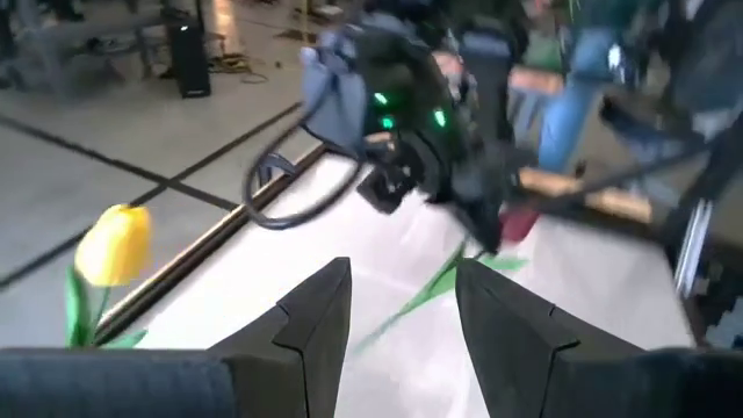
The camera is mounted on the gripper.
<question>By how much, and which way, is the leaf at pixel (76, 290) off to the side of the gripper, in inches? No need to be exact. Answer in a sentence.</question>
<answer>Taken left-right from the claw, the leaf at pixel (76, 290) is located 7 in left.</answer>
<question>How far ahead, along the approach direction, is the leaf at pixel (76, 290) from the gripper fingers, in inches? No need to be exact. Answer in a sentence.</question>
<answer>In the pointing direction, the distance still to close between the jaws and the leaf at pixel (76, 290) is 4 in.</answer>
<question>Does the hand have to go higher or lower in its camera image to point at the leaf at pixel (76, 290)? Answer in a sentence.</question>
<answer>Aiming the end effector at the leaf at pixel (76, 290) requires, in the camera image, a move down.</answer>
